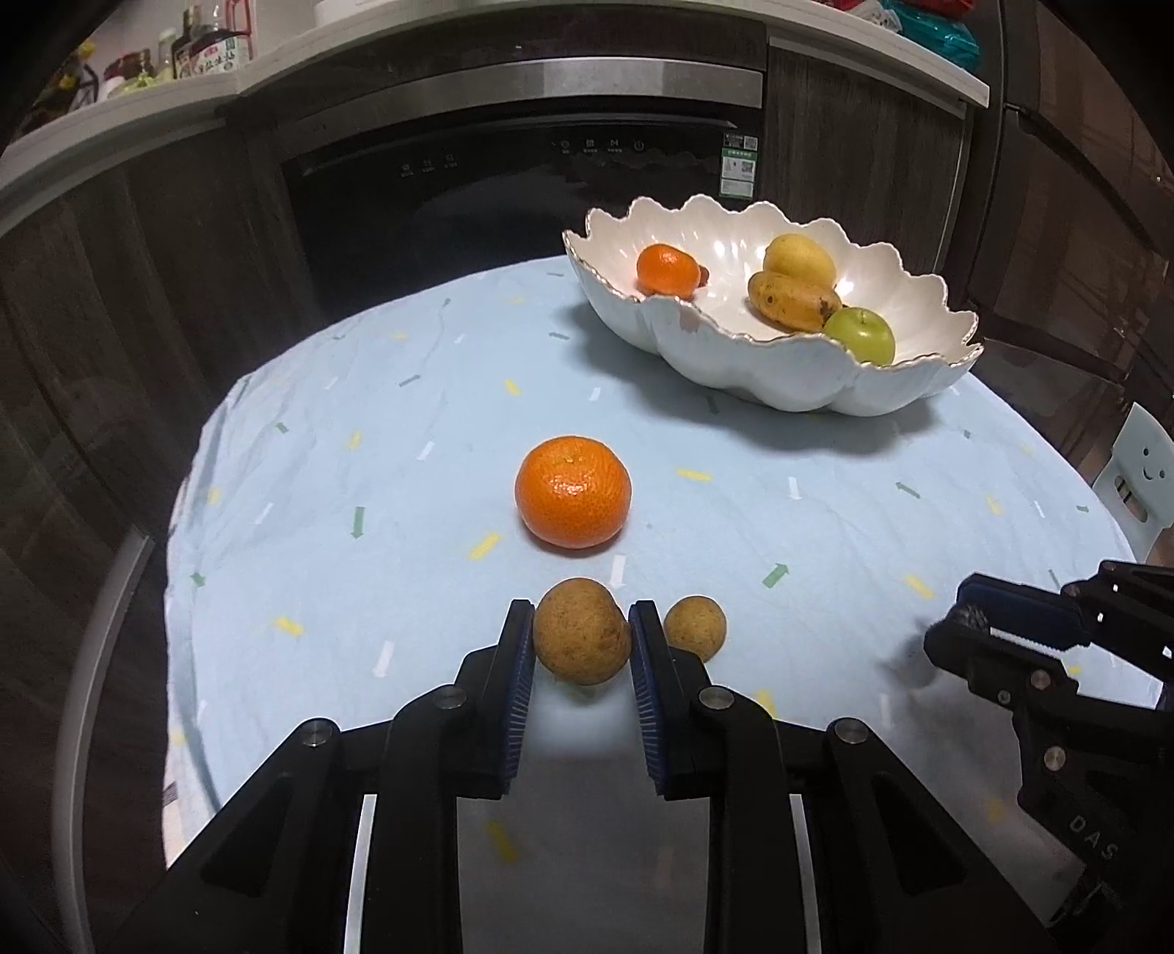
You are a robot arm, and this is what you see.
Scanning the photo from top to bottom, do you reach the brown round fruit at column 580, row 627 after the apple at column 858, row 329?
yes
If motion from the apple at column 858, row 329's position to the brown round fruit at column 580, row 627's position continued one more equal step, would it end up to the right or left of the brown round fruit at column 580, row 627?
left
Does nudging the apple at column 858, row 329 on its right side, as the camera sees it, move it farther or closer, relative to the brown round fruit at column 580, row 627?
closer
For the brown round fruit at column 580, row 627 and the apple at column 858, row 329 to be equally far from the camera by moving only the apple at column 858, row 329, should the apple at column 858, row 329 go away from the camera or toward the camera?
toward the camera
